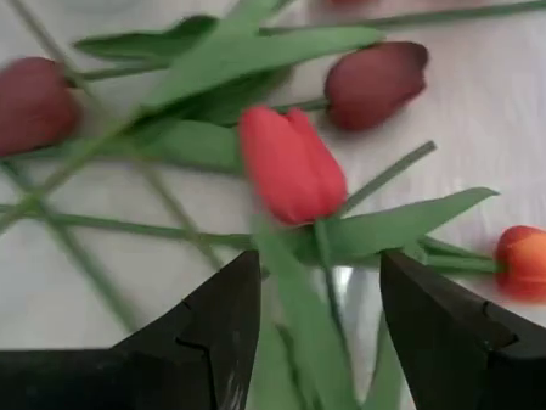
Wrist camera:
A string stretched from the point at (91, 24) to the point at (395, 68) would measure 15 centimetres.
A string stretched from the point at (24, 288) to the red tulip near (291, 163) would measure 13 centimetres.
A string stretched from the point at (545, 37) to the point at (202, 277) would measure 21 centimetres.
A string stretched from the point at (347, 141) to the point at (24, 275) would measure 15 centimetres.
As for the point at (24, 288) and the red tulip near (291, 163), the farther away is the point at (24, 288).
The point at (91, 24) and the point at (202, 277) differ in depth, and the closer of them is the point at (202, 277).
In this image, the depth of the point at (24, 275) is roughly 17 centimetres.
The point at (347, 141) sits 18 centimetres from the camera.
